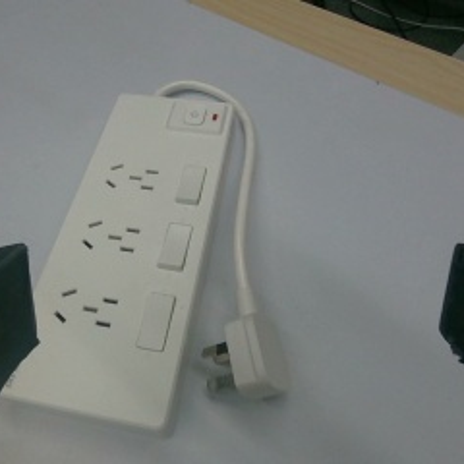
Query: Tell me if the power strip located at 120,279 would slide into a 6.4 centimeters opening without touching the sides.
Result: no
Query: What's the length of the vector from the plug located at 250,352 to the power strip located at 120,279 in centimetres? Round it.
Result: 8
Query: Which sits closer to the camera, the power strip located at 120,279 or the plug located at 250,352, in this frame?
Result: plug
